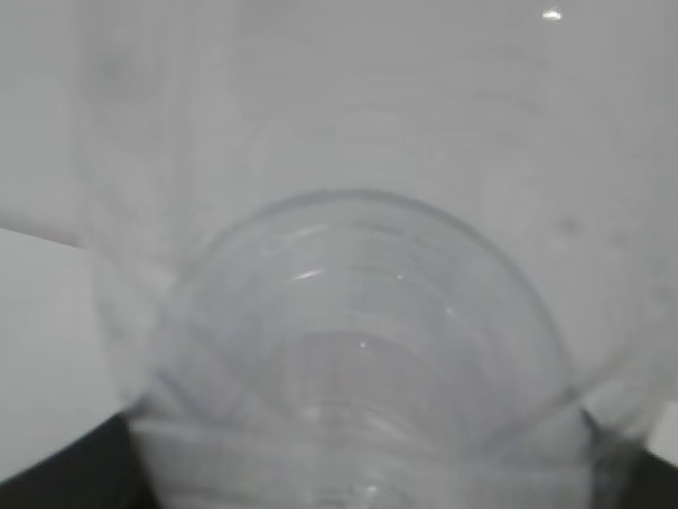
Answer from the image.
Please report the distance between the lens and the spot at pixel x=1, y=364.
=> 15.3 inches
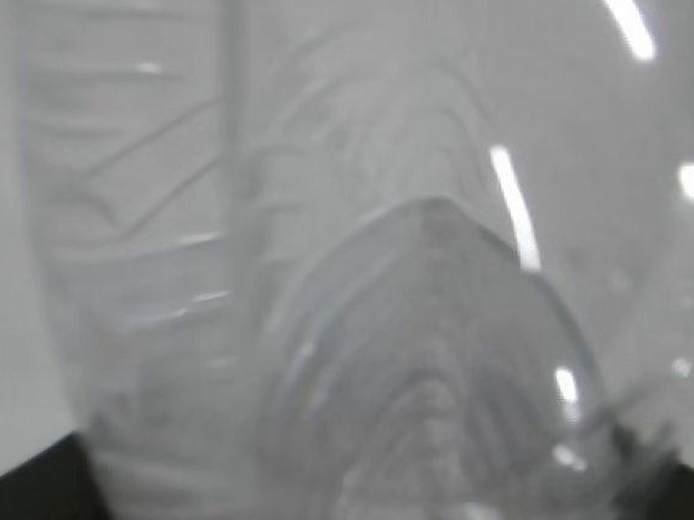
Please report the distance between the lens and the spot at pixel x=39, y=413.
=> 16.6 inches
